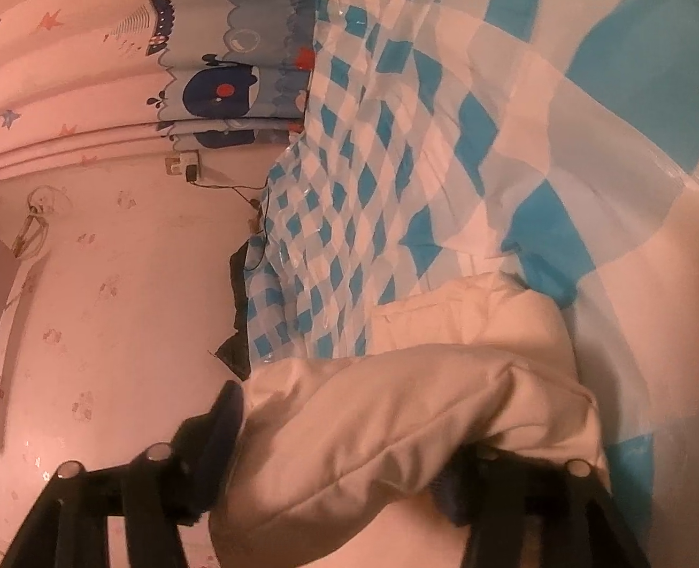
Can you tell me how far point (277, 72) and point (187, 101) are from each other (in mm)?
286

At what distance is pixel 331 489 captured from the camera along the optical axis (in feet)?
0.22

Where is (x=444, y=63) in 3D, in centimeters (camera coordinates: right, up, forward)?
(7.9, 17.8, 21.5)

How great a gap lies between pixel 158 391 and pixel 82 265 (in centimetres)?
74.1

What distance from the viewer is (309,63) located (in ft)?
2.54

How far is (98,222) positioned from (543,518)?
5.903 feet

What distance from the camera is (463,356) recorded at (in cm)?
8.4

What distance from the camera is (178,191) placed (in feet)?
4.13

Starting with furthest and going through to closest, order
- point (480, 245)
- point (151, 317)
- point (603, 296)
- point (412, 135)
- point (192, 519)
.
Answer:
point (151, 317) > point (412, 135) > point (480, 245) > point (603, 296) > point (192, 519)

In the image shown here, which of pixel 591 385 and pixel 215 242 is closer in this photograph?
pixel 591 385

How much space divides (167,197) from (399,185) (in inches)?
50.72

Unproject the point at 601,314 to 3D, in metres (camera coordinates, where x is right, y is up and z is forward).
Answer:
(0.082, -0.008, 0.083)

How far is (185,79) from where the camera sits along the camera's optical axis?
77.0cm

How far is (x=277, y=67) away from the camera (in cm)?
80.1

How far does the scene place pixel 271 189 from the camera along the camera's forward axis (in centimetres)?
93.2

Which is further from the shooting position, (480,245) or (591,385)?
(480,245)

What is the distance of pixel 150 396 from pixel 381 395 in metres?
1.15

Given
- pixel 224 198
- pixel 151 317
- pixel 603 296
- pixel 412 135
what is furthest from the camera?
pixel 224 198

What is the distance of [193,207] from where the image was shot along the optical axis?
4.426 feet

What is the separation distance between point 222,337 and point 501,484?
1.17 m

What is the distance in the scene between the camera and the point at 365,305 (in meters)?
0.47

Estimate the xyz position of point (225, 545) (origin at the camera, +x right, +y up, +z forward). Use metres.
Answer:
(-0.031, -0.067, 0.060)

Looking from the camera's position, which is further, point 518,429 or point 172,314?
point 172,314
